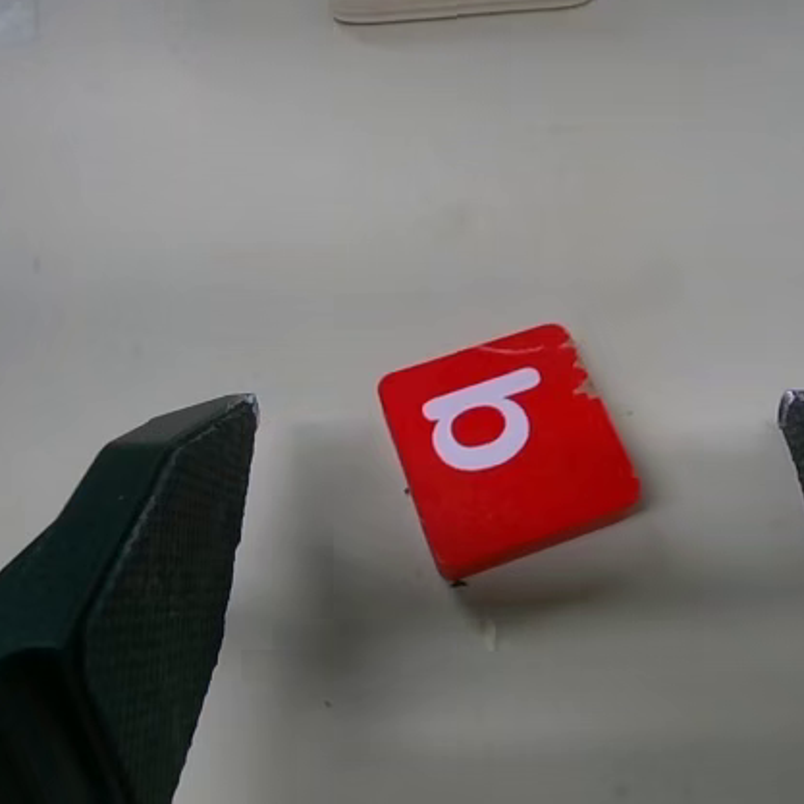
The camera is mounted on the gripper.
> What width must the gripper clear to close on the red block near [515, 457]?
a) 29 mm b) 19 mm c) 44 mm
a) 29 mm
